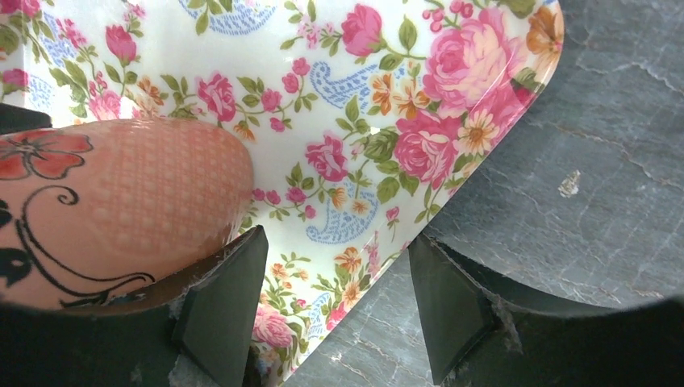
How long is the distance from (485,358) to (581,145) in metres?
0.09

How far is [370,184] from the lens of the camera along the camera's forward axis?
140mm

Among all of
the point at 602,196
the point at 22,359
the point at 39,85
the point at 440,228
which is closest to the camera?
the point at 22,359

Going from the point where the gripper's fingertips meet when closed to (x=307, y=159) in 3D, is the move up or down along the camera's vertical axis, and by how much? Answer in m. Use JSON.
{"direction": "up", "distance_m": 0.031}

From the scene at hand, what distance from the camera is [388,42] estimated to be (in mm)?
116

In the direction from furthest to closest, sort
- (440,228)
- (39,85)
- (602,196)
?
(39,85)
(440,228)
(602,196)

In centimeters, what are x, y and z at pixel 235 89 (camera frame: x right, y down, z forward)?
(-4.2, -4.2, 13.9)

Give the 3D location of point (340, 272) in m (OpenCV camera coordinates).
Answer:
(0.000, 0.037, 0.167)

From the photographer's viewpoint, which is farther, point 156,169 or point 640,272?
point 640,272

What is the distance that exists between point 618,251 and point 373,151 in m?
0.10

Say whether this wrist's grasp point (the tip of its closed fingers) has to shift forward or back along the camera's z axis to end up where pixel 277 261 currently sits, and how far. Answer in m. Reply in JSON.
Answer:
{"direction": "forward", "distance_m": 0.028}

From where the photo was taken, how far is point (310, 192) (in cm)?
15.2

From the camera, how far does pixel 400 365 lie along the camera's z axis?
19.5cm

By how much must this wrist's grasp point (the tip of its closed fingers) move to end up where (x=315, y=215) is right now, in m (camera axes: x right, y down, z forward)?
(-0.009, -0.007, 0.007)

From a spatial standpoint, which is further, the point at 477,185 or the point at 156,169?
the point at 477,185

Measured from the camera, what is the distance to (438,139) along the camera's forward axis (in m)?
0.12

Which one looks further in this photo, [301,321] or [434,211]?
[301,321]

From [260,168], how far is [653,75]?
139mm

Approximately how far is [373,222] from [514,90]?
0.07m

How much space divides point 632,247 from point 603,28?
0.08 meters

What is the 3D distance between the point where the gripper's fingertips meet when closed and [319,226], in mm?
12

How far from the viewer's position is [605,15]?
0.10 meters

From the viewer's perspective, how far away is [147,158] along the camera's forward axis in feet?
0.34

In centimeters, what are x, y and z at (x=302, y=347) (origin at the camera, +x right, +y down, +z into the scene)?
(-2.2, 9.0, 20.5)

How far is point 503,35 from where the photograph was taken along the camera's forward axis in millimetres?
106

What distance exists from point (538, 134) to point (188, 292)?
11.9 cm

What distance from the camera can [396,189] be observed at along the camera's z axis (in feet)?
0.45
